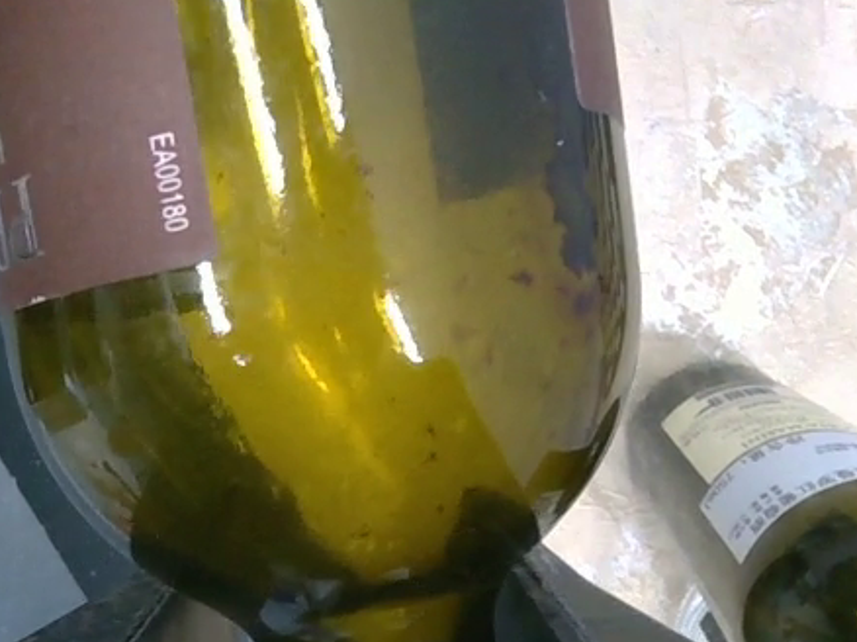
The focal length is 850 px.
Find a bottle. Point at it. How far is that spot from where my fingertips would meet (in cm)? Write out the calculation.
Where the fingertips would meet: pixel (355, 575), depth ≈ 14.8 cm
Bottle: pixel (296, 137), depth ≈ 8.3 cm
Forward = object depth - fingertip depth = 8.3 - 14.8 = -6.5 cm
Right of the fingertips ≈ -0.5 cm
Down from the fingertips ≈ -5.4 cm
Distance = √(forward² + right² + down²) = √((-6.5)² + (-0.5)² + (-5.4)²) = 8.5 cm
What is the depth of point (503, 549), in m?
0.10
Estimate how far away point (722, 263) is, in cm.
37.6
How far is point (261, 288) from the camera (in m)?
0.09
